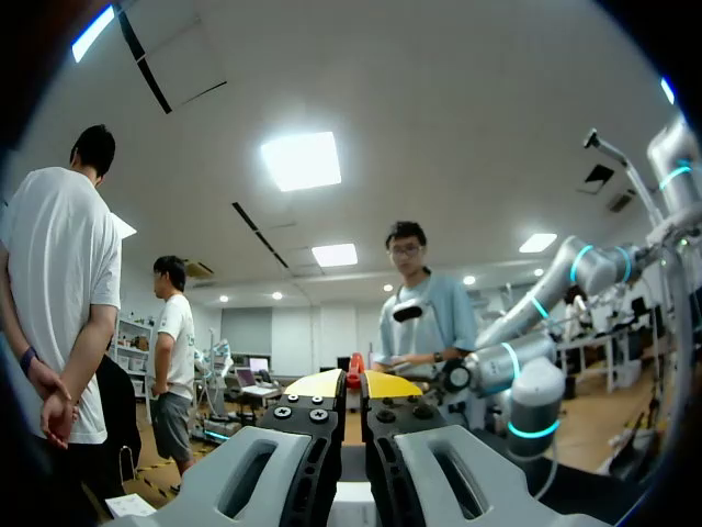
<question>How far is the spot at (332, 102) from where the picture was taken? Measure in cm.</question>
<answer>approximately 130 cm</answer>
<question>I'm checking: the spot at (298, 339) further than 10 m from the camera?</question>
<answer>no</answer>
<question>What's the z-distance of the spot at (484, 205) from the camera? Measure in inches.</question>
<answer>approximately 96 in</answer>
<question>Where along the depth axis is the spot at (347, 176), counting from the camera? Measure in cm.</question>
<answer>approximately 201 cm</answer>
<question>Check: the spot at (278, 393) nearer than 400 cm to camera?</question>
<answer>yes</answer>
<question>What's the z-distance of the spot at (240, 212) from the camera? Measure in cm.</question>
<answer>approximately 227 cm</answer>
